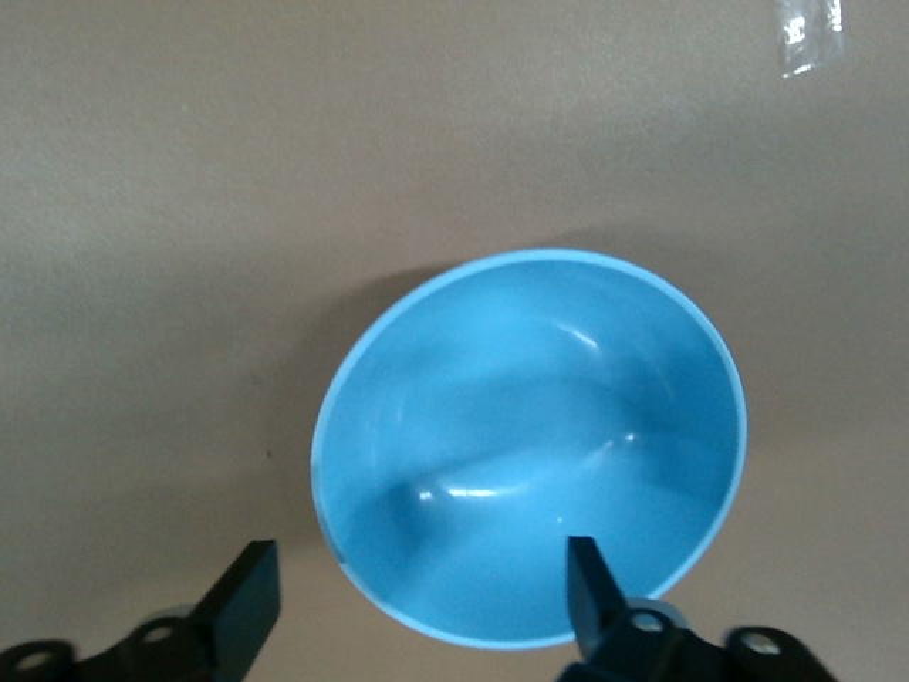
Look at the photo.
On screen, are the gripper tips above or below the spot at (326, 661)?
above
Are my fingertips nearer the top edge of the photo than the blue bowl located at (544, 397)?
no
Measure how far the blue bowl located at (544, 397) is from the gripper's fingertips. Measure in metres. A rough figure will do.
about 0.08 m
